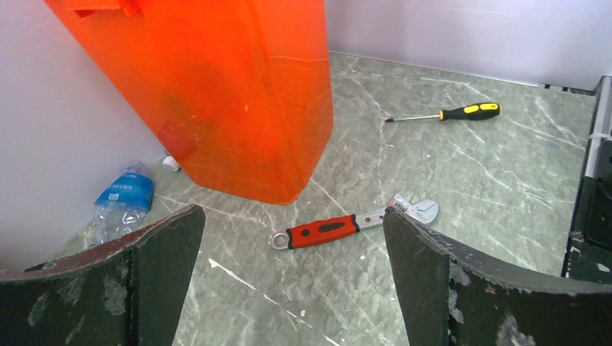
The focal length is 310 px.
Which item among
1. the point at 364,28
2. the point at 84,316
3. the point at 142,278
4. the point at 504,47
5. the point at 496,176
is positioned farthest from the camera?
the point at 364,28

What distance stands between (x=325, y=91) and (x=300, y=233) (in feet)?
0.81

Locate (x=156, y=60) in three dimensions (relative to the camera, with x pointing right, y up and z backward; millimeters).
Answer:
(-167, 128, -347)

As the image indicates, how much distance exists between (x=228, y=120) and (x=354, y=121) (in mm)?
317

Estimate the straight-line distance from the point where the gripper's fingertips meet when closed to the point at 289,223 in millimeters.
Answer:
362

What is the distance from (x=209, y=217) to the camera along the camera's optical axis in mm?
543

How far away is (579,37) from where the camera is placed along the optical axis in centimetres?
56.5

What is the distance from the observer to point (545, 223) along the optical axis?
42.7cm

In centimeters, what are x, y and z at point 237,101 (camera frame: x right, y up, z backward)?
(-7.7, 8.4, -35.7)

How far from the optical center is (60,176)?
1.740 feet

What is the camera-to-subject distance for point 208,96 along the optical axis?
14.40 inches

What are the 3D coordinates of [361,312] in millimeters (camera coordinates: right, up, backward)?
(73, -176, -397)

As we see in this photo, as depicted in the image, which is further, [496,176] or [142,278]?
[496,176]

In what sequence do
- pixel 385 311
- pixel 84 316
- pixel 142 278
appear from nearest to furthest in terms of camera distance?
pixel 84 316 < pixel 142 278 < pixel 385 311

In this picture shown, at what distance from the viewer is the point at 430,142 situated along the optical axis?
0.56 m

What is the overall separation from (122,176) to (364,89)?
52.9 centimetres

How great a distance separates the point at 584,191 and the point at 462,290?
1.688 ft

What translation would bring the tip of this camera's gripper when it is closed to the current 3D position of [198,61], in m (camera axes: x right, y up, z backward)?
(-0.106, 0.136, -0.175)

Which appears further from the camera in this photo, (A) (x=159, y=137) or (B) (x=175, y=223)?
(A) (x=159, y=137)

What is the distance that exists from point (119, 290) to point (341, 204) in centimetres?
44.2

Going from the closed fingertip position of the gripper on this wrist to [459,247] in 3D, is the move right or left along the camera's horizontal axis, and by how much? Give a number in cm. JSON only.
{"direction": "right", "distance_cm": 5.3}

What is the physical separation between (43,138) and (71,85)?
0.317 ft

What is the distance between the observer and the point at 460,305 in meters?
0.08

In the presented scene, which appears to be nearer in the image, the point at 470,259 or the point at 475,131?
the point at 470,259

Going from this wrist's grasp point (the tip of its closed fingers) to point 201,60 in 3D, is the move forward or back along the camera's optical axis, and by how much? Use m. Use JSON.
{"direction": "forward", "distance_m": 0.173}

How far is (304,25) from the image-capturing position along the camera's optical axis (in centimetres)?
40.5

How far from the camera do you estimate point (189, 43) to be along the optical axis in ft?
1.01
